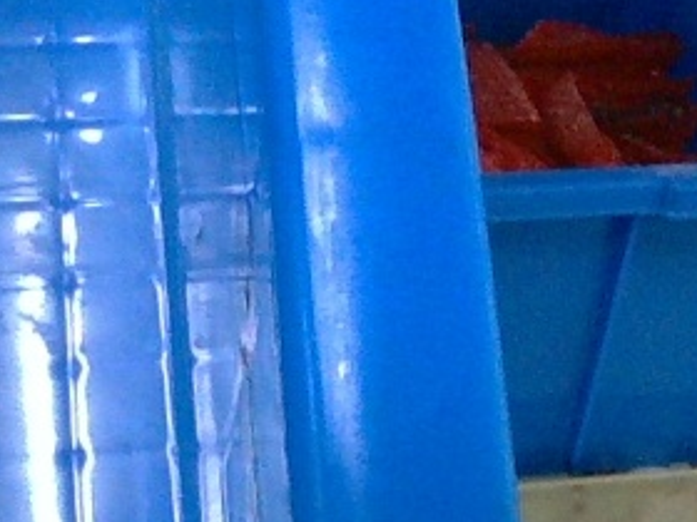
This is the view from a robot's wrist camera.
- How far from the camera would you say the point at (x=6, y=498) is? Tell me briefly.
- I'd estimate 0.207m.
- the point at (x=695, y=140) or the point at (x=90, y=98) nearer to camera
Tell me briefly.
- Pretty sure it's the point at (x=90, y=98).
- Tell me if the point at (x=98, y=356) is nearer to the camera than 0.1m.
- No.
